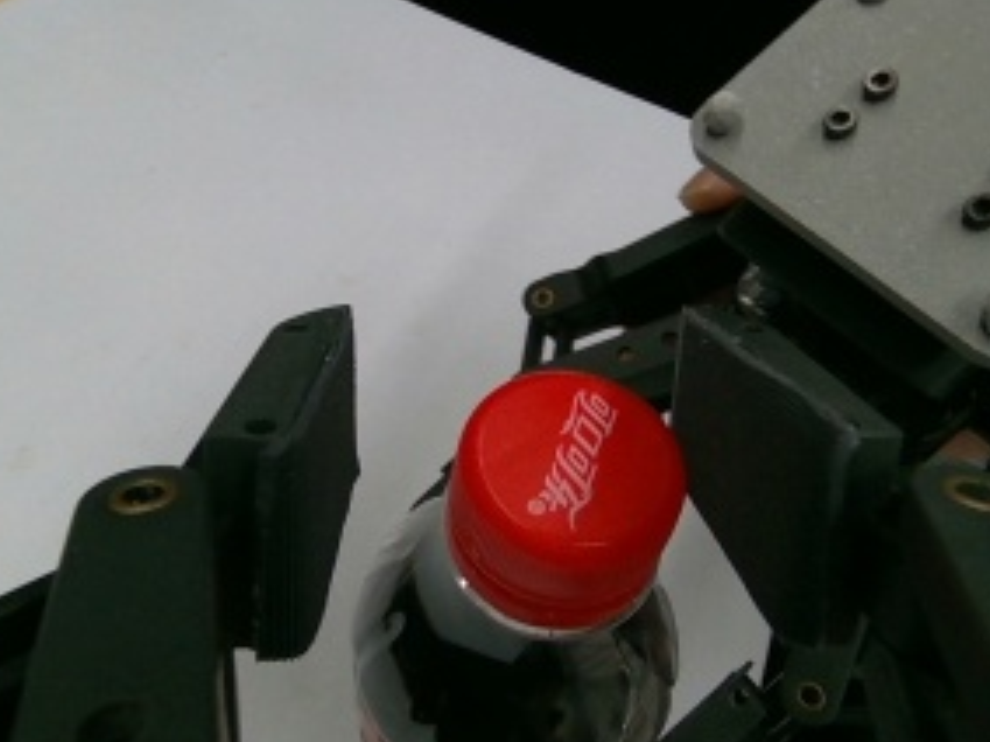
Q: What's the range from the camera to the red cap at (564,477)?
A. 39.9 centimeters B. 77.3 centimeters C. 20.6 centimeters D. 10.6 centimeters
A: D
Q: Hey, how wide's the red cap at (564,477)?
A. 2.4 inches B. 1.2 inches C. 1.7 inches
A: B
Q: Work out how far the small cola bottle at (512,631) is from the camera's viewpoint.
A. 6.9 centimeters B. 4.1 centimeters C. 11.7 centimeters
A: C
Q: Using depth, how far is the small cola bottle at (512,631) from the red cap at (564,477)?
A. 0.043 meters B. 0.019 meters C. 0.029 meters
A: C
